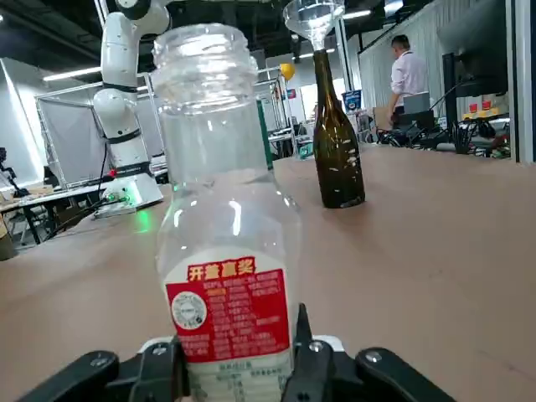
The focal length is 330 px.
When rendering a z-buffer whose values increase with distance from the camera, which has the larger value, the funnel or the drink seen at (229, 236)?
The funnel
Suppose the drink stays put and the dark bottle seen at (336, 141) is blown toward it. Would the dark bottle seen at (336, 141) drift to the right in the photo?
No
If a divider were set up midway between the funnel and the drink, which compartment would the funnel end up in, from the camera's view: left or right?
Right
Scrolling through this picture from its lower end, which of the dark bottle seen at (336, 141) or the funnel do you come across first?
The dark bottle
